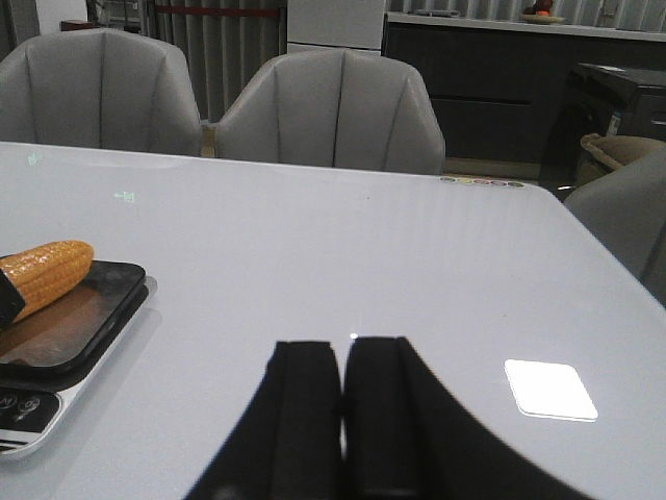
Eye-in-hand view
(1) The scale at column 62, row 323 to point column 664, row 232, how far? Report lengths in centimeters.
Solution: 76.6
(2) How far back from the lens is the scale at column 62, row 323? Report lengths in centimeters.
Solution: 37.0
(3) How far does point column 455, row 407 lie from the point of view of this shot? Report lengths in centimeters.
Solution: 8.4
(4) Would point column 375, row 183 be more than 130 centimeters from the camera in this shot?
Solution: No
